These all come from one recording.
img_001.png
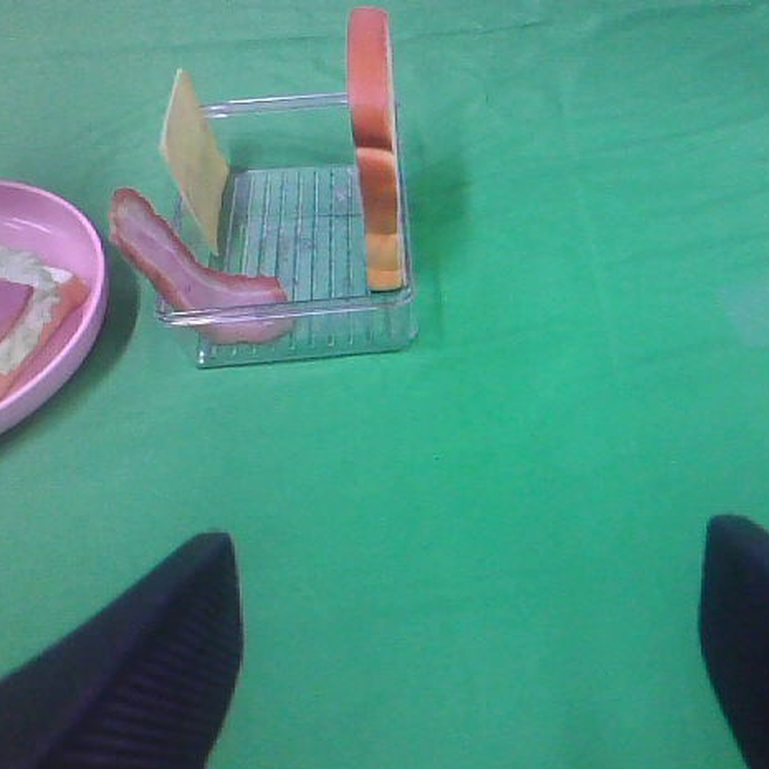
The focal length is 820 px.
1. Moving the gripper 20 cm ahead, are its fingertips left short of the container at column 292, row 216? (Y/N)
Y
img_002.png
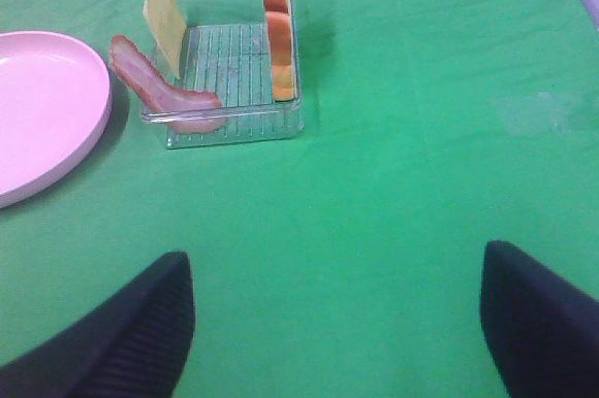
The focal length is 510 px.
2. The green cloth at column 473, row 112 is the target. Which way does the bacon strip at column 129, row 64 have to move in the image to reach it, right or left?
right
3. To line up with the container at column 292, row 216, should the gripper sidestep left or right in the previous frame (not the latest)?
left
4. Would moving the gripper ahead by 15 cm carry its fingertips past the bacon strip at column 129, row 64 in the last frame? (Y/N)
N
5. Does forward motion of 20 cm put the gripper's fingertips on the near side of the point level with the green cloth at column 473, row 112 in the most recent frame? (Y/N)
Y
